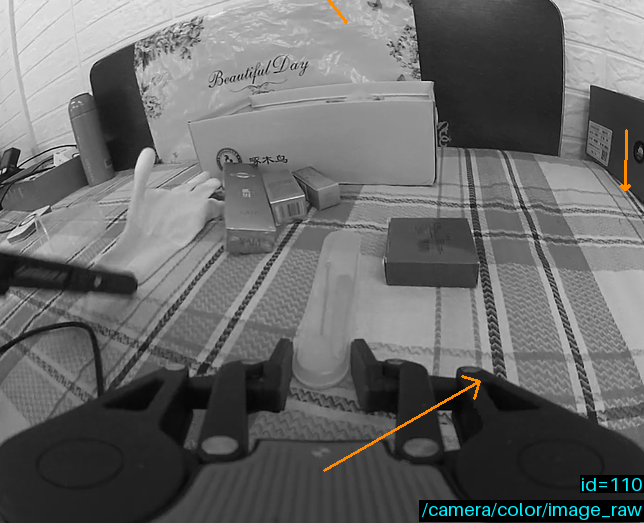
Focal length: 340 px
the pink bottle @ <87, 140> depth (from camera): 53.9 centimeters
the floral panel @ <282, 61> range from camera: 43.8 centimeters
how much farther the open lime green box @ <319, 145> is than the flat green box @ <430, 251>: 12.3 centimeters
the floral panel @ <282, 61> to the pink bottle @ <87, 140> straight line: 42.6 centimeters
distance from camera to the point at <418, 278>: 21.2 centimeters
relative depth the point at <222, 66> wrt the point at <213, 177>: 6.4 centimeters
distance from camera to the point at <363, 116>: 30.4 centimeters
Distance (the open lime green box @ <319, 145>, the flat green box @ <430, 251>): 18.2 centimeters
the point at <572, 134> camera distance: 38.0 centimeters
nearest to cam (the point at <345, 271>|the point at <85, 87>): the point at <345, 271>
